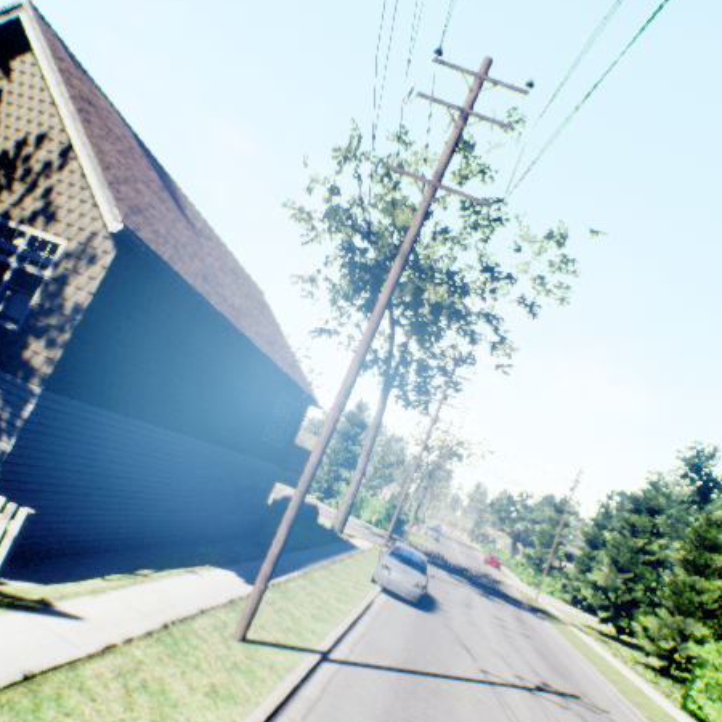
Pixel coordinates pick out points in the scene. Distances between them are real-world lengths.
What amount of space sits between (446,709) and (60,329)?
10.4 m

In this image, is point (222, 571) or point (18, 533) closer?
point (18, 533)

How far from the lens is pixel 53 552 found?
1121 cm

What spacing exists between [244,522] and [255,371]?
7.69 metres

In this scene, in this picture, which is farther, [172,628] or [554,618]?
[554,618]

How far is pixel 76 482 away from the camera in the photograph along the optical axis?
1117 cm

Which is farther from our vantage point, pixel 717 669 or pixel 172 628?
pixel 717 669

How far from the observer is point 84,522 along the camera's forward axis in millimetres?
11853

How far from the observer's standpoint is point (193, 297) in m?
12.5

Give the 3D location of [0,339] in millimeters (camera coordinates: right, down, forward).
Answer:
(-7141, -405, 10037)

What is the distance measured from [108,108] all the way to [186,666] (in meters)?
14.1

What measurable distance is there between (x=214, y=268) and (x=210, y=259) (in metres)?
0.62

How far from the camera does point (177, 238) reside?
1373cm

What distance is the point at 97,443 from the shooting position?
1141 centimetres

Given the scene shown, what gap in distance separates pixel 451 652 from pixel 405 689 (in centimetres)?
489

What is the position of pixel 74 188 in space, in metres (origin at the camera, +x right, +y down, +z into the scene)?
(-6.03, -3.59, 10.86)

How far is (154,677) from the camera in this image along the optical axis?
6.02m

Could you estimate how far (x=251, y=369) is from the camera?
57.1 feet

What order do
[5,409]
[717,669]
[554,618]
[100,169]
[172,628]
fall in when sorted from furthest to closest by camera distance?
[554,618] → [717,669] → [100,169] → [5,409] → [172,628]

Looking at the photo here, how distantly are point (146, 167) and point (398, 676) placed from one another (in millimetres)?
14648

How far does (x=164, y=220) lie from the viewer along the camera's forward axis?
1338 cm

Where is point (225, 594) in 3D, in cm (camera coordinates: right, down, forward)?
(-279, 480, 1022)

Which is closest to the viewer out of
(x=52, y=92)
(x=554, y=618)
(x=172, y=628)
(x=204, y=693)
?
(x=204, y=693)
